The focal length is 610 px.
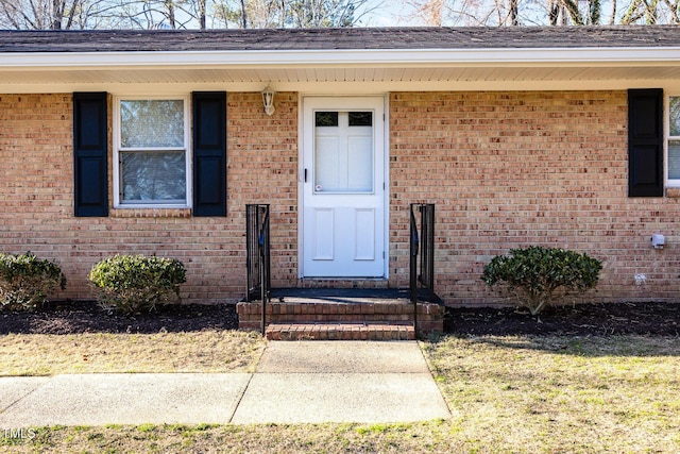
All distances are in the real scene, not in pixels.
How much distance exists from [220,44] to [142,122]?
4.61ft

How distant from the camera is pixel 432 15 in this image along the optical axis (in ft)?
56.2

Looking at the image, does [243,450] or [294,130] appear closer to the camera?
[243,450]

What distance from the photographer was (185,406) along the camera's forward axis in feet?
12.5

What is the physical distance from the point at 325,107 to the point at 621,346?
3.93m

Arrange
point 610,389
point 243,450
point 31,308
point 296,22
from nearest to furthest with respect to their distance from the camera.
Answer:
point 243,450
point 610,389
point 31,308
point 296,22

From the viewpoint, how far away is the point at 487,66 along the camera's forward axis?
19.6ft

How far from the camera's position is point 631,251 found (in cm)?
688

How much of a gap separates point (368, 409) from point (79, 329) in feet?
11.4

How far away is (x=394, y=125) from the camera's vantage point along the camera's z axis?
22.5 feet

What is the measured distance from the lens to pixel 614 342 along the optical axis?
5.42 m

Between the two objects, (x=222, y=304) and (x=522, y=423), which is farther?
(x=222, y=304)

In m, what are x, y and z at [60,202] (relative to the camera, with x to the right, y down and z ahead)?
(-3.19, -0.28, 6.93)

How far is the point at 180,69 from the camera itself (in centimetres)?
607

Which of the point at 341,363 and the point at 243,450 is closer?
the point at 243,450

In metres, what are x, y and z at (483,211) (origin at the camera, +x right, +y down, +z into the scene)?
(1.62, -0.18, 6.87)

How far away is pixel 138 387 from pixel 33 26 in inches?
671

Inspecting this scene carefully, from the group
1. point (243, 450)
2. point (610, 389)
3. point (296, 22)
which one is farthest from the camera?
point (296, 22)

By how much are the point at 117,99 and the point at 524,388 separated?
5.42m

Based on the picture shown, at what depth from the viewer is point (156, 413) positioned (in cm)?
371

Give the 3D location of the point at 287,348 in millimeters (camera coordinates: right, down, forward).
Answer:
(-454, 1046, 5254)

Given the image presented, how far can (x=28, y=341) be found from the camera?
5.54m

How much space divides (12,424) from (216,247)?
357cm
